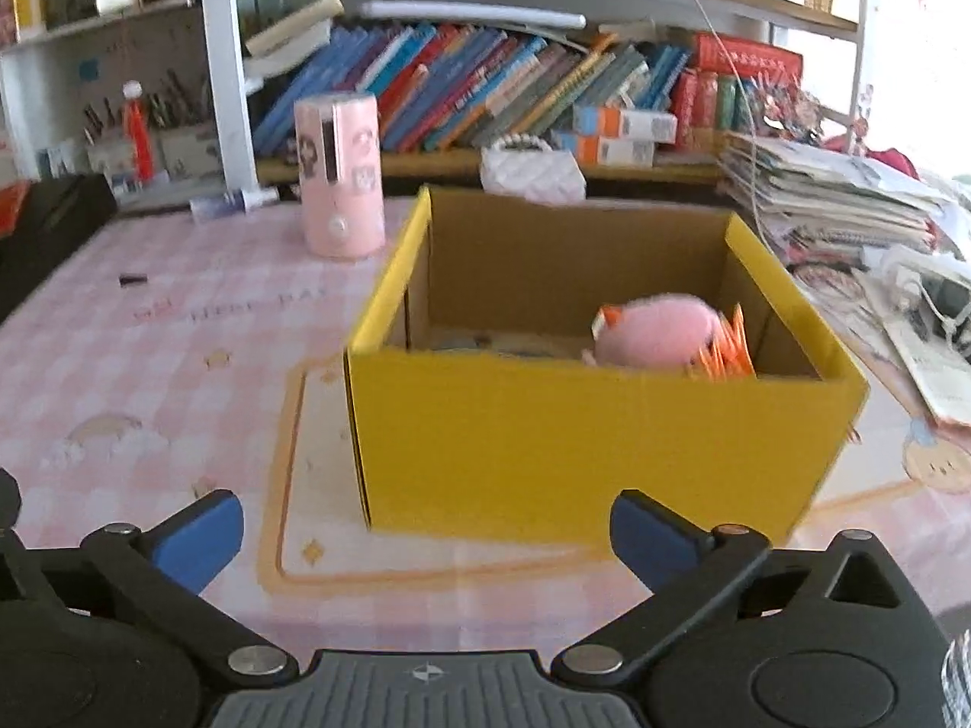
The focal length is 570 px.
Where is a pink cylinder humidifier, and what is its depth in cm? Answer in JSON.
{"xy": [335, 126], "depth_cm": 50.0}
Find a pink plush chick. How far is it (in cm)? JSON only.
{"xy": [657, 332], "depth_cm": 24.7}
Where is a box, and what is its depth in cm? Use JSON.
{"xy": [467, 443], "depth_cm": 25.0}
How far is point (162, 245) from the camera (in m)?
0.65
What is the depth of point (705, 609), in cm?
6.3
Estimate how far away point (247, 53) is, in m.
0.68
